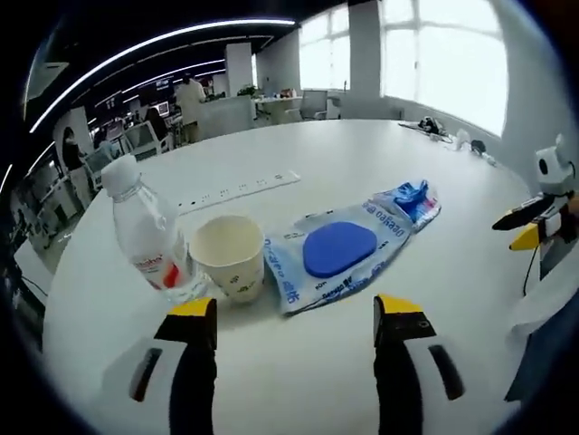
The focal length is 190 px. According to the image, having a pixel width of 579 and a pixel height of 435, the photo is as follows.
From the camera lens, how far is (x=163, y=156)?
679mm

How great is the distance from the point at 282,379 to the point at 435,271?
0.23 m

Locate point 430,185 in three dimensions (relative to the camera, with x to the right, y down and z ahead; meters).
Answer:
(0.346, -0.077, 0.397)

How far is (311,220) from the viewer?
0.910ft

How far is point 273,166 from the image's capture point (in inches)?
18.71

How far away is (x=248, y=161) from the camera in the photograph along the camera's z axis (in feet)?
1.67

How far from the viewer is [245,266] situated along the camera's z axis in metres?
0.15

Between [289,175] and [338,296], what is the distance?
30.2 centimetres

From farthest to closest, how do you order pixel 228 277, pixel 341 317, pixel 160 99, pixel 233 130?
pixel 160 99, pixel 233 130, pixel 341 317, pixel 228 277

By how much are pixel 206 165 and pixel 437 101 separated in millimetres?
2410

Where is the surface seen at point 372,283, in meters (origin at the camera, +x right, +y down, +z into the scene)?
(0.093, 0.082, 0.209)

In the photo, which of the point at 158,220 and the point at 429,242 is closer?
the point at 158,220

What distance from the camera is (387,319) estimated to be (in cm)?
8.0

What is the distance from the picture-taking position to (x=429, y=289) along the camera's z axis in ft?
0.62

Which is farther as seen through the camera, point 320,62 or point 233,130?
point 320,62

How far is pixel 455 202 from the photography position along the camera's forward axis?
33.7cm

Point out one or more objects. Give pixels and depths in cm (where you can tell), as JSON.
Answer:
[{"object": "paper cup", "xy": [229, 257], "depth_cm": 19.1}, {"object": "clear plastic water bottle", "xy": [145, 231]}, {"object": "long white power strip", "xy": [237, 188], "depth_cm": 39.2}]

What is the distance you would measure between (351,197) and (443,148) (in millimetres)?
795
